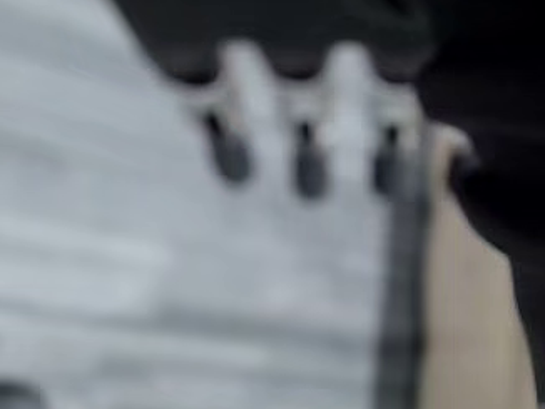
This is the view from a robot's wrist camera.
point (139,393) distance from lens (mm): 620
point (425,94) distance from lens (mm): 85
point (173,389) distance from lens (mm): 633
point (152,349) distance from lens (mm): 638
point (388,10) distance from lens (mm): 82
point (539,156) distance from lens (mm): 72
